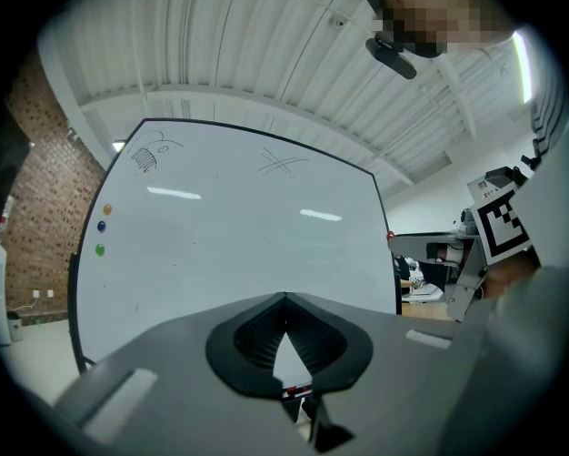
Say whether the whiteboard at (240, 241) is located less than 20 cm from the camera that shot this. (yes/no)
no

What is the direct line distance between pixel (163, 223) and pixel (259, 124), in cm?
~184.3 cm

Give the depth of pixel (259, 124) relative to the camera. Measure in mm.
~1540 mm

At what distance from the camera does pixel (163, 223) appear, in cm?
~28.9 cm

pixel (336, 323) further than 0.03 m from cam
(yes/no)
yes

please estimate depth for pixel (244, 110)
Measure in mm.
~1321 mm

